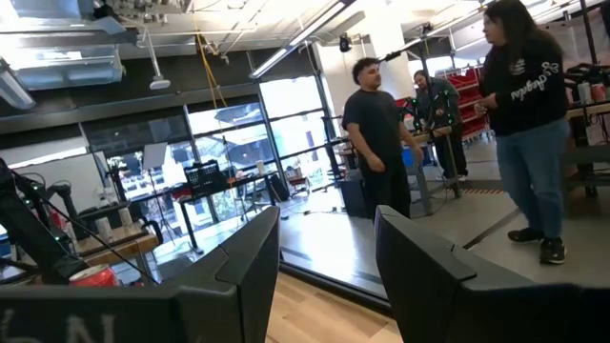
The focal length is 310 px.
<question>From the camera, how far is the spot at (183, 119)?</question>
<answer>about 4.63 metres</answer>
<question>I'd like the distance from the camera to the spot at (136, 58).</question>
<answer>about 4.37 metres</answer>
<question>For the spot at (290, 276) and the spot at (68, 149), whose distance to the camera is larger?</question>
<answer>the spot at (68, 149)</answer>
